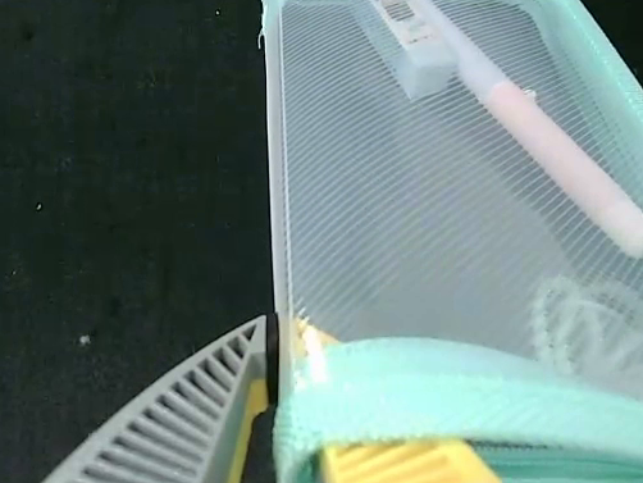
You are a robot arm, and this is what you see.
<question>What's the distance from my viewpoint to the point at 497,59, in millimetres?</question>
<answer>Roughly 211 millimetres</answer>
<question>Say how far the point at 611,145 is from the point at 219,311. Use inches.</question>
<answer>Roughly 6.2 inches</answer>
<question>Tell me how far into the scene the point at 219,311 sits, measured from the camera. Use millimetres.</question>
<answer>Roughly 243 millimetres</answer>
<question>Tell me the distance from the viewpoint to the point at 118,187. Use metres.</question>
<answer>Roughly 0.241 metres</answer>
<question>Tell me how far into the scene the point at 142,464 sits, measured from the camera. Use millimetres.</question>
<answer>Roughly 85 millimetres</answer>
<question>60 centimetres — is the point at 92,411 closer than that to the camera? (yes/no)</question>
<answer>Yes</answer>
